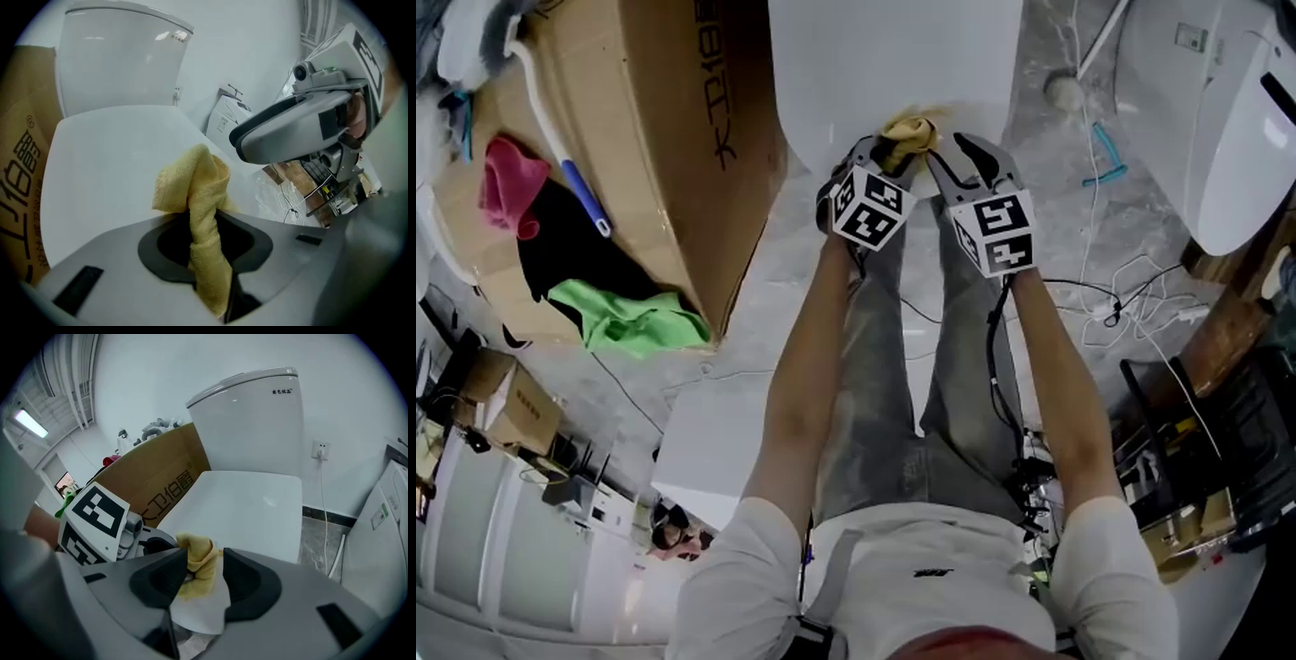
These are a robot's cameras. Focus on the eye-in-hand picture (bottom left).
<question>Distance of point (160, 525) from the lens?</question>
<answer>Roughly 12 in from the viewpoint.</answer>
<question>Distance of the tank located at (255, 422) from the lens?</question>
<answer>Roughly 9 in from the viewpoint.</answer>
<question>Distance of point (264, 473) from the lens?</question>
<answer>Roughly 11 in from the viewpoint.</answer>
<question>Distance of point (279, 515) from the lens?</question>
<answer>Roughly 7 in from the viewpoint.</answer>
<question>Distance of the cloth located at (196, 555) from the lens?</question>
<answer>Roughly 5 in from the viewpoint.</answer>
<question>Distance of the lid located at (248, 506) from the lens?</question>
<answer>Roughly 9 in from the viewpoint.</answer>
